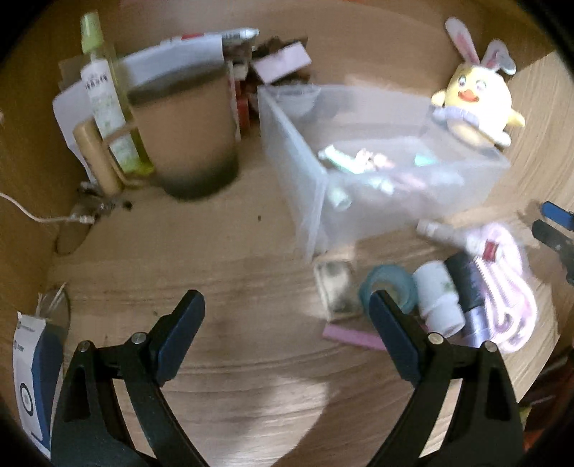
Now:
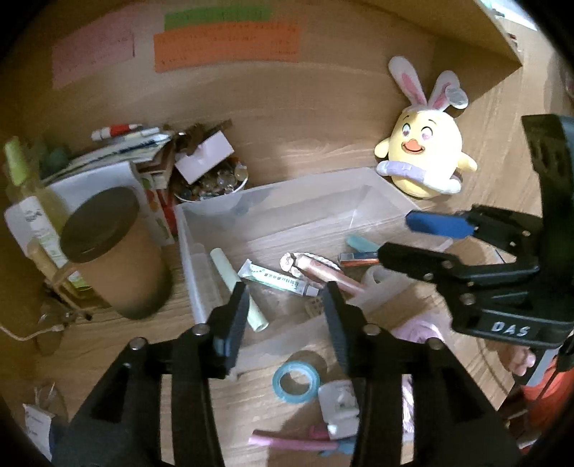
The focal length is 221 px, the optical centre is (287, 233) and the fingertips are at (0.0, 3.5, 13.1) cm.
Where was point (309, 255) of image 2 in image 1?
[382, 157]
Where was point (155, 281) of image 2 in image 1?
[222, 155]
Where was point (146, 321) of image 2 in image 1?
[200, 203]
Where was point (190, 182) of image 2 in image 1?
[266, 82]
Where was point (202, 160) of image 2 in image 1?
[280, 64]
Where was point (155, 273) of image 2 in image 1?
[226, 145]
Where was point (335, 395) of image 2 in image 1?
[439, 274]
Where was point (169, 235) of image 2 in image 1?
[237, 129]
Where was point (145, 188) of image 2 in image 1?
[226, 72]
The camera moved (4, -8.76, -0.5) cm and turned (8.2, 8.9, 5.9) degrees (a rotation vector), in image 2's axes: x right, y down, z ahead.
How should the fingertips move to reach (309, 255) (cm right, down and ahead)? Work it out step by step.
Match in image 1: (382, 157)
Lens distortion: too large to triangulate
Depth by eye ≈ 25.8 cm
Right of the camera = (x - centre x) · depth / focal length = (309 - 287) · 25.8 / 221 = 2.6 cm
Down from the camera = (y - centre y) · depth / focal length = (255 - 233) · 25.8 / 221 = 2.6 cm
From the fingertips = (right, down, depth) - fingertips = (2.6, 2.6, 25.8) - (0.0, 3.5, 13.1) = (2.6, -0.9, 12.7) cm
Between the fingers? no
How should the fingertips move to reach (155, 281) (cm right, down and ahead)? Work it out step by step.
Match in image 1: (222, 155)
Lens distortion: too large to triangulate
Depth by eye ≈ 18.7 cm
Right of the camera ≈ -13.0 cm
Down from the camera ≈ 4.8 cm
From the fingertips = (right, down, depth) - fingertips = (-13.0, 4.8, 18.7) - (0.0, 3.5, 13.1) = (-13.0, 1.3, 5.6) cm
Between the fingers? no
